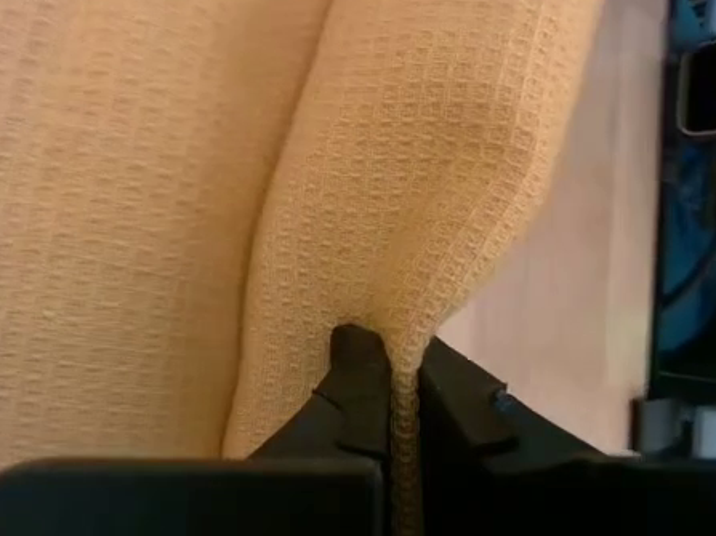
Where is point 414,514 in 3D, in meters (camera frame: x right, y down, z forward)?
(0.009, 0.042, 0.087)

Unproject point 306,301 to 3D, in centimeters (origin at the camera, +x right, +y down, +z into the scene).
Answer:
(-1.1, 0.7, 10.9)

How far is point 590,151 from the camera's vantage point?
0.760 feet

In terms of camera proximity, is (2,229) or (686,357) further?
(686,357)

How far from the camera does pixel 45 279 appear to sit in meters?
0.096

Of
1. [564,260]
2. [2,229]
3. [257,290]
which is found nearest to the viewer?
[2,229]

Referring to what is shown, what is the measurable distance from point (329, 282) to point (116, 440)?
54mm

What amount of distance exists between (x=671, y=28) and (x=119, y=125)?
288mm

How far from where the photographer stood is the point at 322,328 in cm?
10.8

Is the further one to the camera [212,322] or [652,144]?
[652,144]

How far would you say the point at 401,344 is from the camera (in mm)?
95

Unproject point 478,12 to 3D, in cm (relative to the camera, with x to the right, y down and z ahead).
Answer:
(2.3, -4.9, 9.9)

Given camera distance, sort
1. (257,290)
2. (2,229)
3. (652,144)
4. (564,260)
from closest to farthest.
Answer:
1. (2,229)
2. (257,290)
3. (564,260)
4. (652,144)

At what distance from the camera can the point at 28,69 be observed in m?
0.094

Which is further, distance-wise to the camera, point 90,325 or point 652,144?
point 652,144

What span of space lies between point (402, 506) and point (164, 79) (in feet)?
0.319

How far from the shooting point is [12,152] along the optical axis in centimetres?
9.2

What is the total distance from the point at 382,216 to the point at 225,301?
0.138 ft

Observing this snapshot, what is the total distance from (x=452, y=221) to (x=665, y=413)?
23.6 cm

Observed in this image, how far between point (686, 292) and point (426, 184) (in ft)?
0.813

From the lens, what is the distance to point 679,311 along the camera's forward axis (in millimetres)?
285

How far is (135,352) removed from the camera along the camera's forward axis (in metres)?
0.106

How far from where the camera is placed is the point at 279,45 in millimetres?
128
